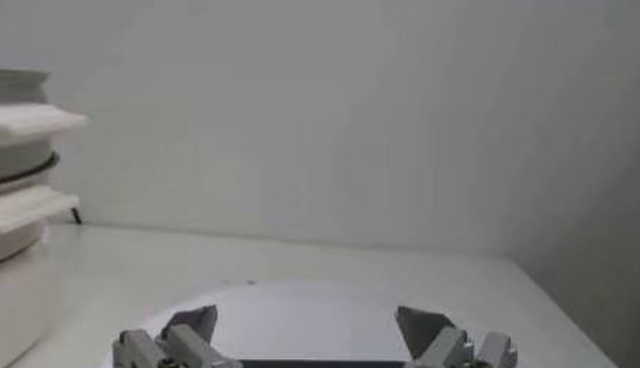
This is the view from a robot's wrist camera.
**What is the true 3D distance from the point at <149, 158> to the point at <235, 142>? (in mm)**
That's roughly 127 mm.

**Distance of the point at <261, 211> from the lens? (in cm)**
Somewhere near 65.8 cm.

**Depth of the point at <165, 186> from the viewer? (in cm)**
About 65.6 cm from the camera.

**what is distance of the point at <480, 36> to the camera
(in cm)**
Roughly 59.9 cm from the viewpoint.

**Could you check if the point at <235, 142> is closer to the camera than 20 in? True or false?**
false

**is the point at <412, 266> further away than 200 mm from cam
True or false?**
true

